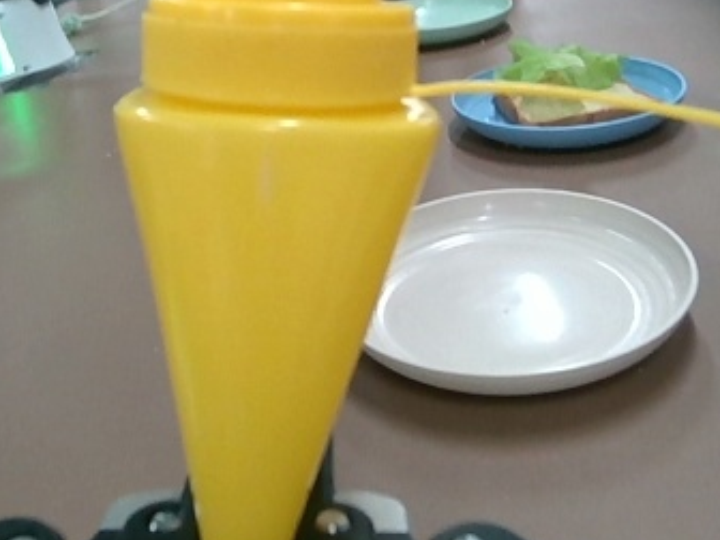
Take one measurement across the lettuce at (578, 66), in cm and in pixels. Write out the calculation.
Actual size ≈ 9.2 cm
Opposite edges: (514, 60), (621, 71)
Size in pixels = sqrt((621 - 514)^2 + (71 - 60)^2) = 108 px
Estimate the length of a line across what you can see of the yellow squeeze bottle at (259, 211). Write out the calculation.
Actual size ≈ 3.5 cm
Opposite edges: (128, 172), (390, 251)
Size in pixels = sqrt((390 - 128)^2 + (251 - 172)^2) = 274 px
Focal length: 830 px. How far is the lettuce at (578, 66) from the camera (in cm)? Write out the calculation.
Distance from the camera = focal length * actual size / size in pixels = 830 * 9.2 / 108 = 70.7 cm
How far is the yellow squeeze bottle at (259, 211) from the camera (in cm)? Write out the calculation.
Distance from the camera = focal length * actual size / size in pixels = 830 * 3.5 / 274 = 10.6 cm
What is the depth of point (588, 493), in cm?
33.8
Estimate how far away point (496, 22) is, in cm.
100.3
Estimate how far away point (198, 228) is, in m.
0.10
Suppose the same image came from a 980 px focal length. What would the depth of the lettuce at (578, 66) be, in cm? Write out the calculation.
Distance from the camera = focal length * actual size / size in pixels = 980 * 9.2 / 108 = 83.5 cm
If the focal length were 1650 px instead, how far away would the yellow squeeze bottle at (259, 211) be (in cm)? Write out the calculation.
Distance from the camera = focal length * actual size / size in pixels = 1650 * 3.5 / 274 = 21.1 cm
